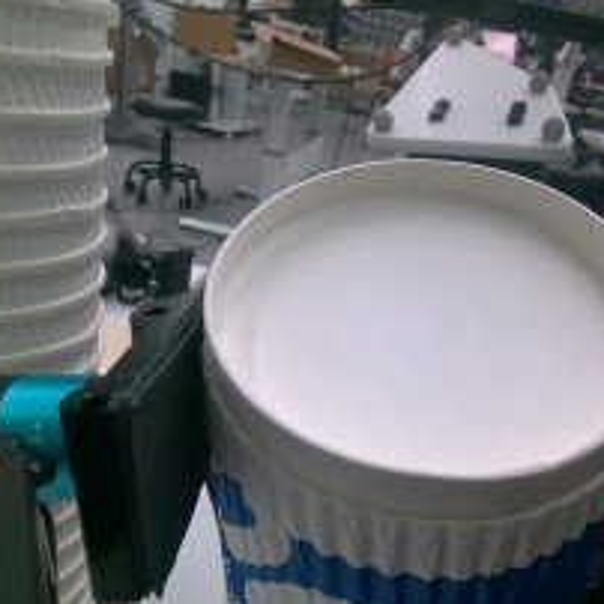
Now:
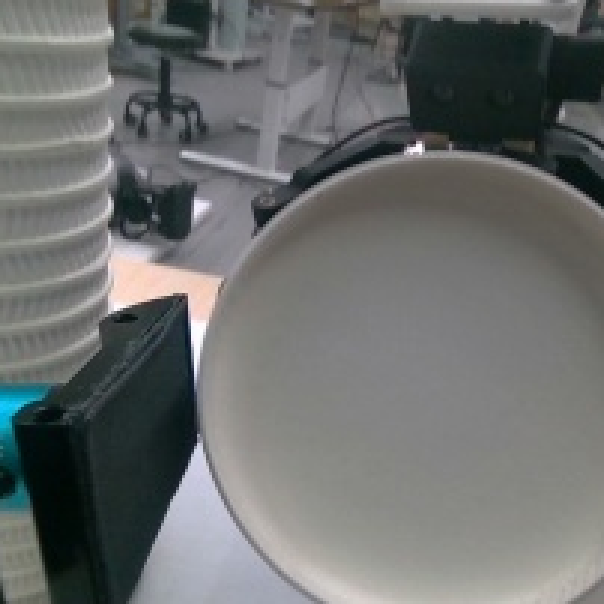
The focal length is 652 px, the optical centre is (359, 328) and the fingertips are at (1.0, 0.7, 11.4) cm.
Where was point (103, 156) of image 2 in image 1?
[97, 225]
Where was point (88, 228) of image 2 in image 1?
[79, 296]
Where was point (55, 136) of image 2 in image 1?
[48, 205]
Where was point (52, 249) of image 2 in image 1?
[42, 318]
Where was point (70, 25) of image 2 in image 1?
[67, 98]
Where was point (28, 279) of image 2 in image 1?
[16, 348]
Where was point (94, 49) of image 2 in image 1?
[90, 121]
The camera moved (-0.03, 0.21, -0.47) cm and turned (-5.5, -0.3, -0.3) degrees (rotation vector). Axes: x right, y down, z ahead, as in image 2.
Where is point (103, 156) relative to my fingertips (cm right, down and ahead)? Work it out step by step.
In image 1: (97, 225)
Lens distortion: small
Corrected for the turn = (97, 225) rotated by (5.5, 0.3, 0.3) degrees = (96, 159)
Shift in x = 96 - 103 = -7 px, too small to triangulate
Estimated depth ≈ 21.5 cm
Right of the camera = (x - centre x) × depth / focal length = (103 - 359) × 21.5 / 652 = -8.4 cm
Down from the camera = (y - centre y) × depth / focal length = (156 - 328) × 21.5 / 652 = -5.7 cm
From the fingertips = (right, down, depth) - fingertips = (-8.4, -5.7, 21.5) - (1.0, 0.7, 11.4) = (-9.4, -6.4, 10.1) cm
Between the fingers? no
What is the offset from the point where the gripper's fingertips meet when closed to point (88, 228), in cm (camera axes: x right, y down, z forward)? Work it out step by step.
In image 1: (79, 296)
Lens distortion: small
Corrected for the turn = (79, 296) rotated by (5.5, 0.3, 0.3) degrees = (81, 231)
Shift in x = 81 - 88 = -7 px, too small to triangulate
Estimated depth ≈ 21.4 cm
Right of the camera = (x - centre x) × depth / focal length = (88 - 359) × 21.4 / 652 = -8.9 cm
Down from the camera = (y - centre y) × depth / focal length = (228 - 328) × 21.4 / 652 = -3.3 cm
From the fingertips = (right, down, depth) - fingertips = (-8.9, -3.3, 21.4) - (1.0, 0.7, 11.4) = (-9.9, -4.0, 10.0) cm
Between the fingers? no
